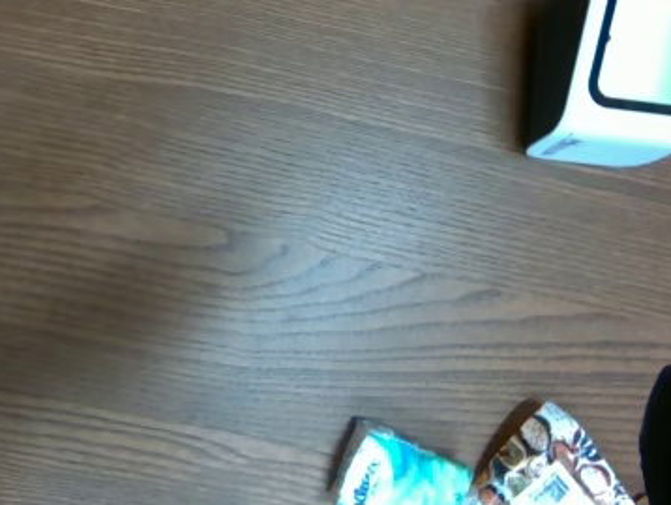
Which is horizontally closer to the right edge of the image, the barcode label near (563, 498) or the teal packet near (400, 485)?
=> The barcode label
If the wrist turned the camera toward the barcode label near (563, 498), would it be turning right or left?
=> Right
